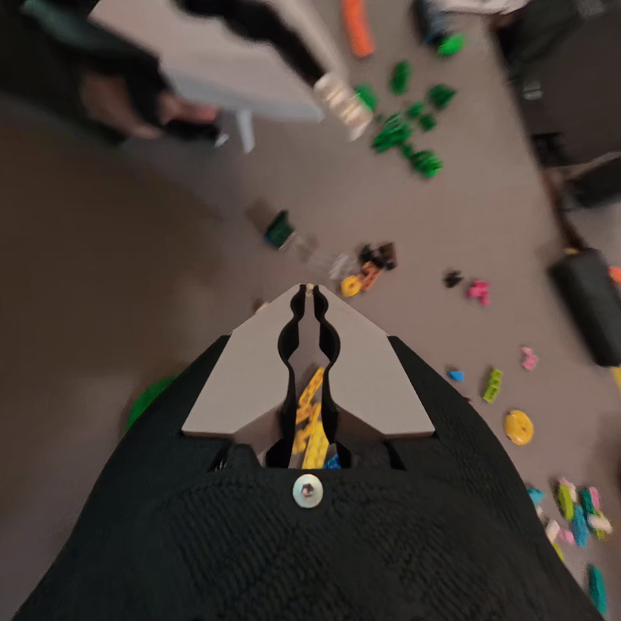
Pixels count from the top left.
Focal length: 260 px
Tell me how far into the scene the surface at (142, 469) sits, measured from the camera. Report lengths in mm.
It's about 57 millimetres away.
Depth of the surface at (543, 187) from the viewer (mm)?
The camera is 325 millimetres from the surface at (543, 187).
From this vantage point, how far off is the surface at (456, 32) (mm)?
325 millimetres from the camera.
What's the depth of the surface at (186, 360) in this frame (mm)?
About 190 millimetres from the camera.
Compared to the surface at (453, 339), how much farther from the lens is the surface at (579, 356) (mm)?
About 40 millimetres.
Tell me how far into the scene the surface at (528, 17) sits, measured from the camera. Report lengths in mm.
The surface at (528, 17) sits about 372 millimetres away.
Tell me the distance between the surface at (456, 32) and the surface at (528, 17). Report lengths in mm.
It's about 154 millimetres.
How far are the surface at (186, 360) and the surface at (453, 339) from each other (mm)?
Roughly 240 millimetres in a straight line.
